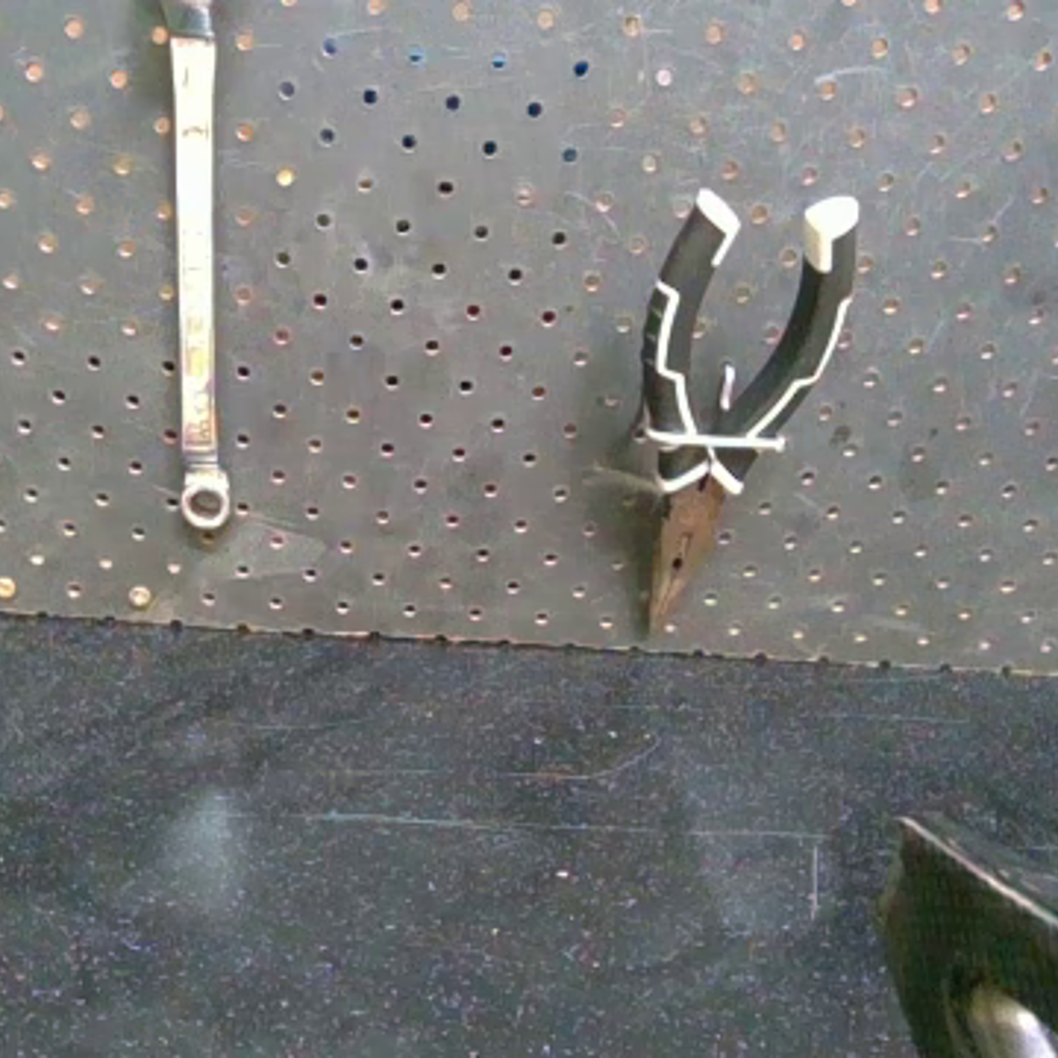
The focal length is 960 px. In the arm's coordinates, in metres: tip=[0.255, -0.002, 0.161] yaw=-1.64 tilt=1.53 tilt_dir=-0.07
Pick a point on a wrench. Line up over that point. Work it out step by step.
Wrench: pixel (198, 92)
Spot straight below the gripper: below the image
Offset right in the image ≈ -0.082 m
Offset up in the image ≈ 0.247 m
Image right, in the arm's axes = (cos(yaw), sin(yaw)) = (cos(-1.64), sin(-1.64)) = (-0.069, -0.998)
Image up, in the arm's axes = (-sin(yaw), cos(yaw)) = (0.998, -0.069)
Move = offset right · image right + offset up · image up = -0.082 · (-0.069, -0.998) + 0.247 · (0.998, -0.069) = (0.252, 0.065) m
Target = tip + move = (0.255, -0.002) + (0.252, 0.065) = (0.507, 0.063) m
Length of the move = √(0.252² + 0.065²) = 0.260 m
Lined up already (within 0.02 m)? 0.260 ≥ 0.02, so no
